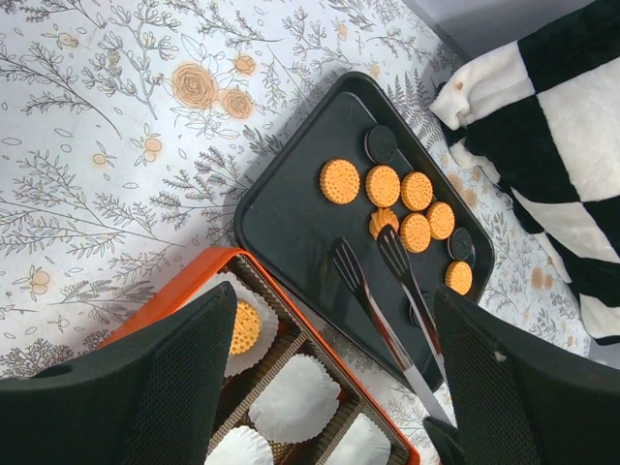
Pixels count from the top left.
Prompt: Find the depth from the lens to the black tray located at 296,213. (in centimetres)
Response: approx. 42.8 cm

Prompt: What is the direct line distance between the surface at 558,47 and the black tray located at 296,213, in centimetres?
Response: approx. 33.6 cm

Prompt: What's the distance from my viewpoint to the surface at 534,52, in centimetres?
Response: approx. 44.7 cm

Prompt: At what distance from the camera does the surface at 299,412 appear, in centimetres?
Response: approx. 41.0 cm

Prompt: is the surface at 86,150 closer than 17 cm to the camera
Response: no

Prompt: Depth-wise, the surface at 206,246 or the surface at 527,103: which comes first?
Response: the surface at 206,246

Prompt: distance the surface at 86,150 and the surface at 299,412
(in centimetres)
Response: approx. 29.9 cm

